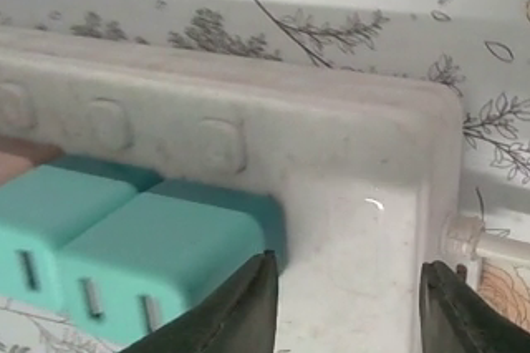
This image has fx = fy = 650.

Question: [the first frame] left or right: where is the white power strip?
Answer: right

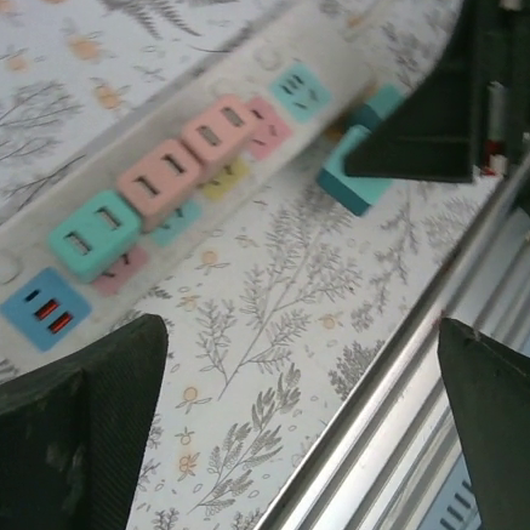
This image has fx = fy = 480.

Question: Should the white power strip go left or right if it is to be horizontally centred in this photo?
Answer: right

